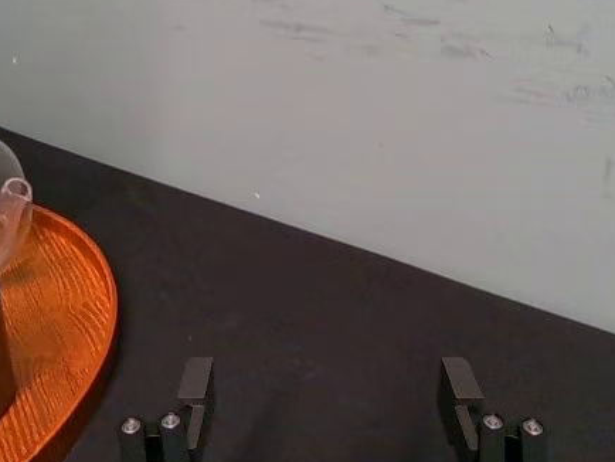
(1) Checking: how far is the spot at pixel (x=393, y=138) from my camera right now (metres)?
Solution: 0.408 m.
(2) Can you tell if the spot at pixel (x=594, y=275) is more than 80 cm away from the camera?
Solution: No.
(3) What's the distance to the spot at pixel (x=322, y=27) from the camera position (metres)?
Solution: 0.399 m.
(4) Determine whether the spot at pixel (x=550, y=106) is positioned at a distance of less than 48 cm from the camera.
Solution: Yes.
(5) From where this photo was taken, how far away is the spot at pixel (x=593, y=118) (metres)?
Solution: 0.345 m.
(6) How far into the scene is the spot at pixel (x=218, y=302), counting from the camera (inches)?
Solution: 14.7 in.
